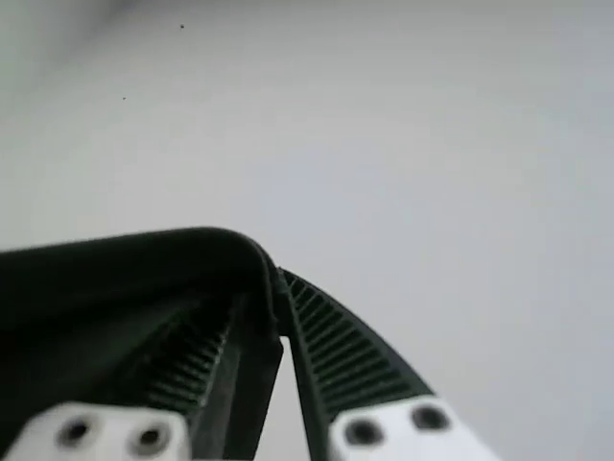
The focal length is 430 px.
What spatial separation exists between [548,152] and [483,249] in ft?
0.419

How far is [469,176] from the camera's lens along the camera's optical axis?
44.3 centimetres

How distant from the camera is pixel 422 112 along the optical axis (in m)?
0.499

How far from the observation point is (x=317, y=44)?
0.601m

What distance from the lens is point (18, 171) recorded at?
61.3 cm

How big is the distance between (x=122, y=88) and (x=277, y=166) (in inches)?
12.22

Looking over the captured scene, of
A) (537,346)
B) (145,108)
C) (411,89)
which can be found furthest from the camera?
(145,108)

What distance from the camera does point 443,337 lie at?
1.218 feet

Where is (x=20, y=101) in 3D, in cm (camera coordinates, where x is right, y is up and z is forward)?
(-45.8, 20.0, 71.1)

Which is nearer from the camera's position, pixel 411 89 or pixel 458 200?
pixel 458 200

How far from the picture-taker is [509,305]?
371 millimetres

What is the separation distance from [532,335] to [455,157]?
19.2 centimetres

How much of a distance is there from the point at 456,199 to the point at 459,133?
0.277ft

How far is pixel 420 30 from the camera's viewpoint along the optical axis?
1.860 ft

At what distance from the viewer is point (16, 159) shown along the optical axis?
0.627m

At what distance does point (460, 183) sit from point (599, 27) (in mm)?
269

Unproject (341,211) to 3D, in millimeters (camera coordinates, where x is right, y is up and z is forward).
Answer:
(41, 13, 458)

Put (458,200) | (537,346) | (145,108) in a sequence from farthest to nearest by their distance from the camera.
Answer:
1. (145,108)
2. (458,200)
3. (537,346)

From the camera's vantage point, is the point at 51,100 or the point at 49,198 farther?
the point at 51,100

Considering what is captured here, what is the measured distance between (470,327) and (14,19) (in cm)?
76.8

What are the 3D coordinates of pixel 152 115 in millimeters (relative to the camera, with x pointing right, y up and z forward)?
(-208, 151, 607)

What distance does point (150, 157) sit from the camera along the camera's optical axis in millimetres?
566

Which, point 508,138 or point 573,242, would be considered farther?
point 508,138
